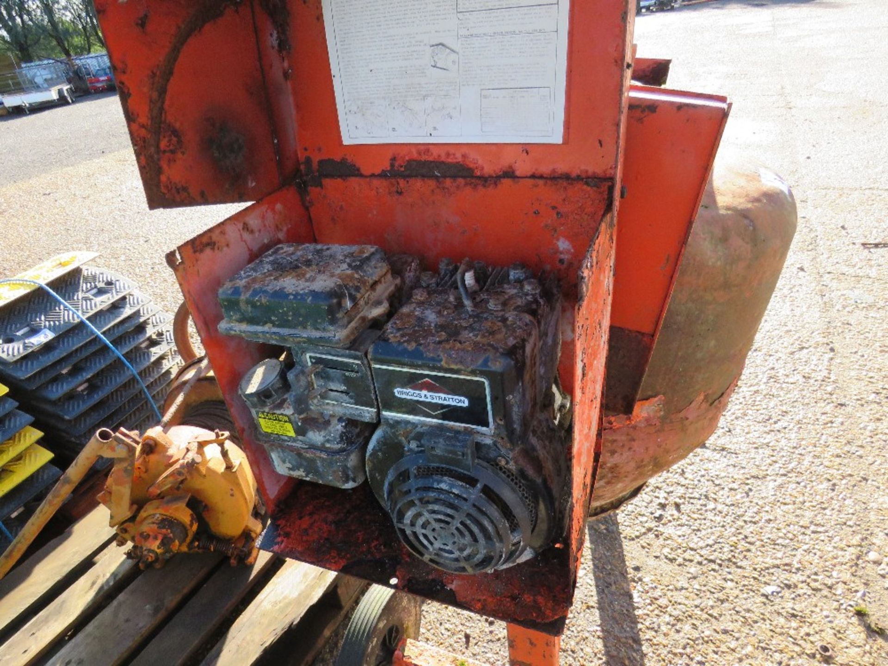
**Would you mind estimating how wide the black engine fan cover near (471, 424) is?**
Approx. 7.1 inches.

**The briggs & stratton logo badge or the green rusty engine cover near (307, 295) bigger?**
The green rusty engine cover.

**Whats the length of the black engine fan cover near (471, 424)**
Approx. 11.4 inches.

